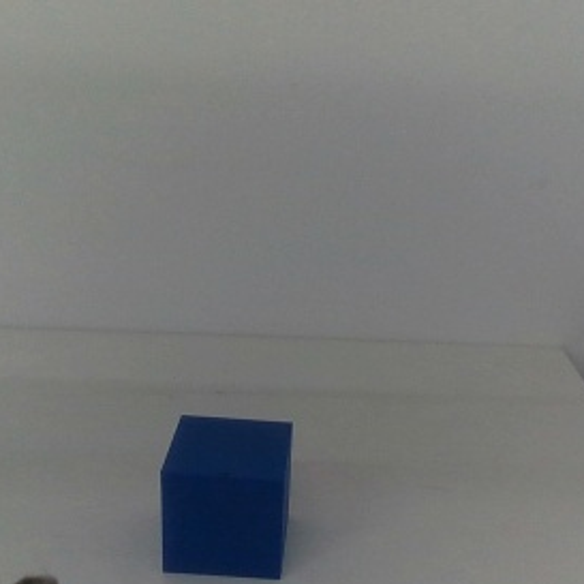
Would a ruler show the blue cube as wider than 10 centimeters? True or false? false
